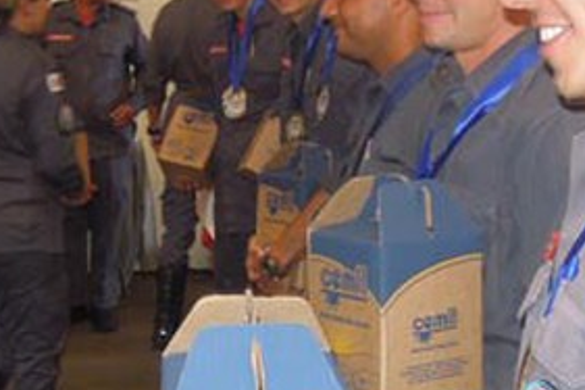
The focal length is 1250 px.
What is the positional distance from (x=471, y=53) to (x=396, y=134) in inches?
13.7

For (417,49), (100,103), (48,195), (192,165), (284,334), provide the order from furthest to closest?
(100,103) > (192,165) > (48,195) > (417,49) > (284,334)

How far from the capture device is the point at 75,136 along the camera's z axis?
14.4ft

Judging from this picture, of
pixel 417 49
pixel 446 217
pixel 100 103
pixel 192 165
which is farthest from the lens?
pixel 100 103

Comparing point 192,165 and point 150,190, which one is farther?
point 150,190

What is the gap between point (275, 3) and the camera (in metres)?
4.54

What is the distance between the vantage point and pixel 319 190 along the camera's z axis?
3.11 m

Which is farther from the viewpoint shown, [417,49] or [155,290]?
[155,290]

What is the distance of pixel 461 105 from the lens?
80.7 inches

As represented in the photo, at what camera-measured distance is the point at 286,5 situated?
4436 mm

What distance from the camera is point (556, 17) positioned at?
44.4 inches

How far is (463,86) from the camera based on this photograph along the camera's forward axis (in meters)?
2.04

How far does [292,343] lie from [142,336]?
14.7 ft

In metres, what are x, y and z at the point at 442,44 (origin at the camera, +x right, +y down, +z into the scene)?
(0.26, -0.26, 2.13)

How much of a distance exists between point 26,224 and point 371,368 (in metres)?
2.15

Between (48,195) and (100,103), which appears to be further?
(100,103)

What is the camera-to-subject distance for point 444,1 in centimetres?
210

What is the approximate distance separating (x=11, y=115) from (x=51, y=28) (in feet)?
6.23

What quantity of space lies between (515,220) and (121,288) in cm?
437

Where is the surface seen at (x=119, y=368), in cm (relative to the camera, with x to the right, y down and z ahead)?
(-70, 70, 512)

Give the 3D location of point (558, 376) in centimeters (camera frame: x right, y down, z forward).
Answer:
(23, 15, 106)

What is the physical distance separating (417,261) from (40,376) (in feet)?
7.52

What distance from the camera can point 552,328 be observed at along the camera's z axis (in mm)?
1083
